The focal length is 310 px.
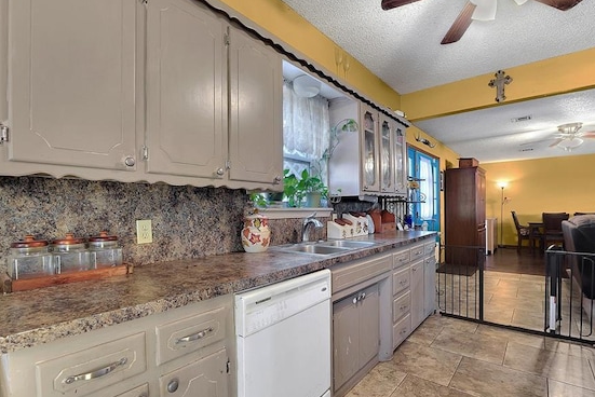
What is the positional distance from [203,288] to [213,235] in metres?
0.75

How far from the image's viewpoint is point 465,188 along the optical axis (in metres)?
5.73

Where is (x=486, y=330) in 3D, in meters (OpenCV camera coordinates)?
(1.74, 1.22, 2.79)

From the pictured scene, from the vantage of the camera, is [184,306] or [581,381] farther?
[581,381]

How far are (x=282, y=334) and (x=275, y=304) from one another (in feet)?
0.49

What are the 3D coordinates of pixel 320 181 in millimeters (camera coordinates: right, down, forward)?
(194, -141, 2604)

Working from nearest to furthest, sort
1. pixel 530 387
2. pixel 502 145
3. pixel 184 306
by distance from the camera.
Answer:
pixel 184 306 → pixel 530 387 → pixel 502 145

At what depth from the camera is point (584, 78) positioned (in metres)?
2.93

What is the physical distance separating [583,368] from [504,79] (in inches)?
108

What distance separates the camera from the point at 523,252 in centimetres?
758

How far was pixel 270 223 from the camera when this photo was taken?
7.23 feet

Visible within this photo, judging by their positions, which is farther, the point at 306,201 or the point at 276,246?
the point at 306,201

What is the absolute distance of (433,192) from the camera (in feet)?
18.2

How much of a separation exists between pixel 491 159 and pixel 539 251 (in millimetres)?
2681

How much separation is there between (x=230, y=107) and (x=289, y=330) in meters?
1.10

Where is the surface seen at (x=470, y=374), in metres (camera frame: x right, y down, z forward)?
(1.18, 1.20, 2.06)

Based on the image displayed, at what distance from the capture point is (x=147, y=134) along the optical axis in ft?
3.97

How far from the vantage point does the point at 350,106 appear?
2.75 metres

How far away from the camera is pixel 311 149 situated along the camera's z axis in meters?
2.63

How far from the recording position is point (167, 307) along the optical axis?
92 centimetres

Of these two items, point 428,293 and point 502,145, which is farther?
point 502,145

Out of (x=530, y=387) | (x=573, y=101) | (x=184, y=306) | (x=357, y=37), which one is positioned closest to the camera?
(x=184, y=306)

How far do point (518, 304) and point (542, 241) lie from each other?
221 inches
